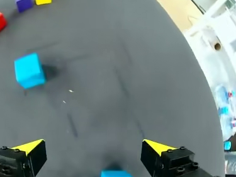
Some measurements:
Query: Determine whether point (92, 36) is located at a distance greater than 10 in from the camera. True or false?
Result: false
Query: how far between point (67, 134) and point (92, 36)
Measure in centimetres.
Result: ~15.3 cm
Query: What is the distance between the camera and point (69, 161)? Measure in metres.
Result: ~0.136 m
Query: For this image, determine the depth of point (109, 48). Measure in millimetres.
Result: ~202 mm
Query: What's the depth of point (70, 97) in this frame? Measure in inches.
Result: ~6.4 in
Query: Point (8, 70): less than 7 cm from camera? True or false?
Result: false
